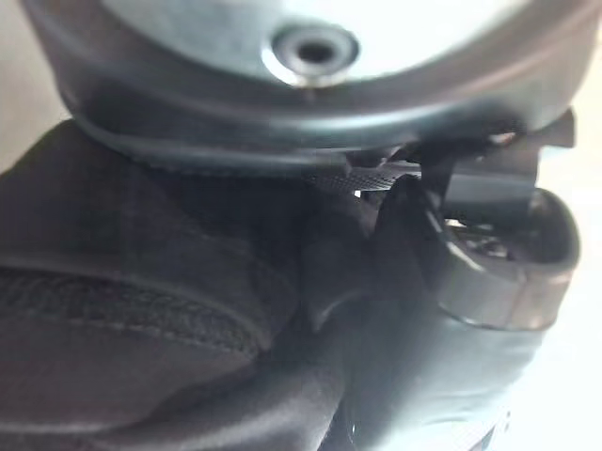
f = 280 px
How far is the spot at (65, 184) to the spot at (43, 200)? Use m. Roughly 0.005 meters
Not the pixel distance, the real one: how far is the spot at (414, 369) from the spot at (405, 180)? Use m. Roughly 0.042 meters
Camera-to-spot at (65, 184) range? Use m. Roughly 0.064 meters
